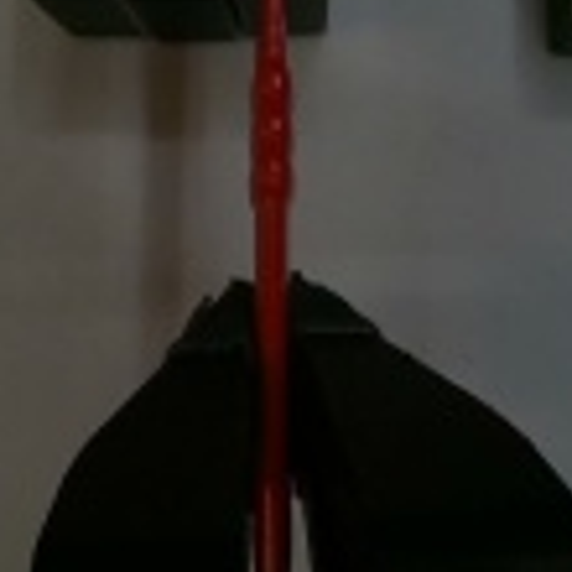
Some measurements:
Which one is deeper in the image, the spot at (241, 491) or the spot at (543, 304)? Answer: the spot at (543, 304)
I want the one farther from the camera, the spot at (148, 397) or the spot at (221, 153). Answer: the spot at (221, 153)
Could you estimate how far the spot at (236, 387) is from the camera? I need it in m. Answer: about 0.100 metres
